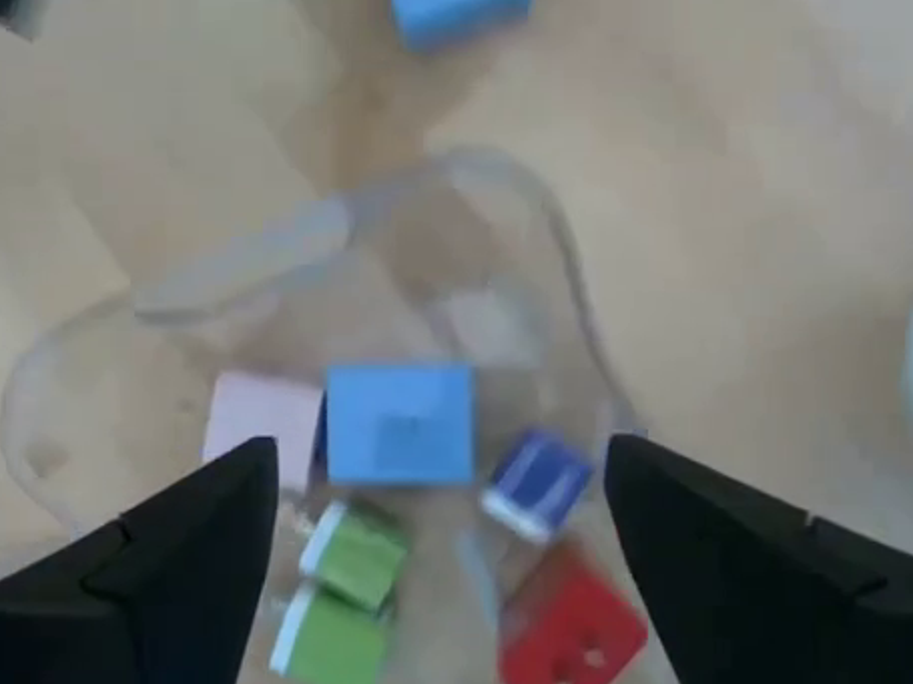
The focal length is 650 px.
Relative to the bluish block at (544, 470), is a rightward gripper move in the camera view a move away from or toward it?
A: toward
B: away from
A
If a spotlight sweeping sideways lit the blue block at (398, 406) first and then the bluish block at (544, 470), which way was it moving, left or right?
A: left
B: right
B
